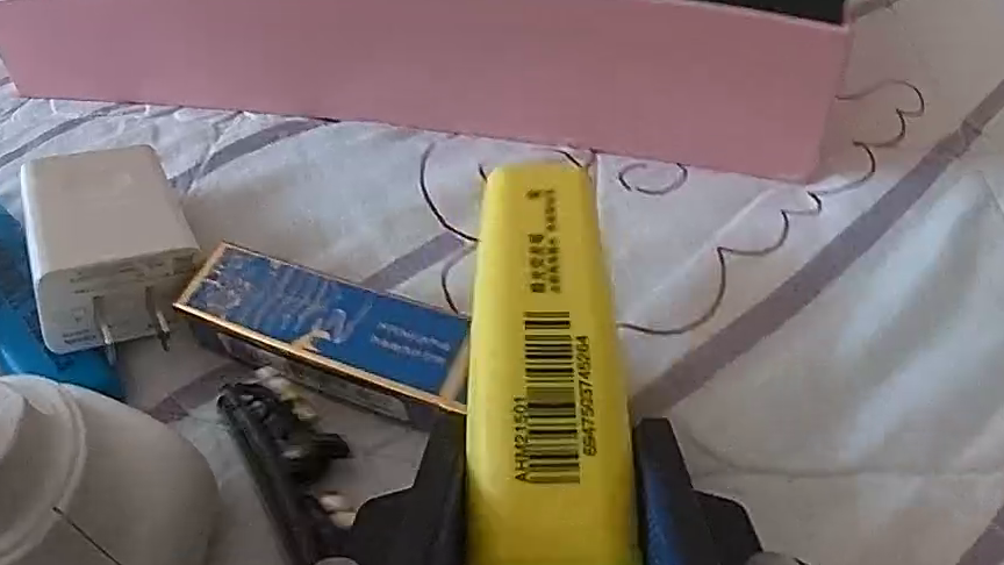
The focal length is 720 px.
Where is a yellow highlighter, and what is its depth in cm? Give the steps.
Position in the image: (550, 385)
Endpoints: (466, 465), (632, 465)
Size in the image = 632 - 466 = 166 px
Physical size: about 2.3 cm
Depth = focal length * physical size / size in the image = 720 * 2.3 / 166 = 10.0 cm
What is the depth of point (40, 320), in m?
0.124
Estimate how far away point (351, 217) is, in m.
0.168
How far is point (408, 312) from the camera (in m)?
0.136
